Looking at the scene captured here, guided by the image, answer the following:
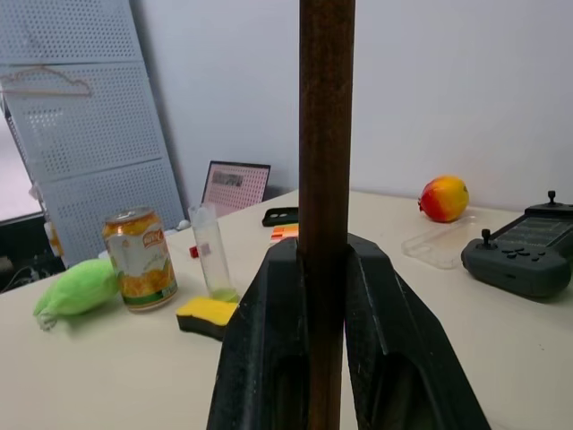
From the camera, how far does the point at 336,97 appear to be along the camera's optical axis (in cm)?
7.8

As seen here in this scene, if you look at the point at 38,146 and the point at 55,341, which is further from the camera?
the point at 38,146

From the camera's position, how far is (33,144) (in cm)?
119.7

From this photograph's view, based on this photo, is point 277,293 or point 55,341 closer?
point 277,293

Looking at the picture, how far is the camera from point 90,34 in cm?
125.1

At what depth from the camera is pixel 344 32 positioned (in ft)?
0.248

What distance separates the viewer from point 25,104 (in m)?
1.169

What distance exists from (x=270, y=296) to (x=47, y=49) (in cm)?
149.5

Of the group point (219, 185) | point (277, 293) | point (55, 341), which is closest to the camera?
point (277, 293)

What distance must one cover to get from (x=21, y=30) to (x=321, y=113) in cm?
149.3

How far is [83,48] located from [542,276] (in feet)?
4.881

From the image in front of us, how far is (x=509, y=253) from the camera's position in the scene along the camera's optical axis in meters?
0.349

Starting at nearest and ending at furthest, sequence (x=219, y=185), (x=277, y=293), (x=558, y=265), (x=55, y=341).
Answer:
(x=277, y=293) → (x=558, y=265) → (x=55, y=341) → (x=219, y=185)

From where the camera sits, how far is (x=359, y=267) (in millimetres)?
77

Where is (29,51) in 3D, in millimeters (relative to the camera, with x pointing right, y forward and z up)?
(-860, 1156, 542)

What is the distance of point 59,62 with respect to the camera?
1207 mm

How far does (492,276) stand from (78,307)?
1.519 feet

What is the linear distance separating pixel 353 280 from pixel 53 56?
1492mm

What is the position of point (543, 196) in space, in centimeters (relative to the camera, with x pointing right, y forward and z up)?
(38.3, 51.5, 2.3)

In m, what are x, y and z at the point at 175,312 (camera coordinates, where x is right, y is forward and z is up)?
(-0.117, 0.372, -0.107)

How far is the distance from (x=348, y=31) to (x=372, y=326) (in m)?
0.062

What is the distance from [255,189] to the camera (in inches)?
38.49

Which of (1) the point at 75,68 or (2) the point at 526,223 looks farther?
(1) the point at 75,68
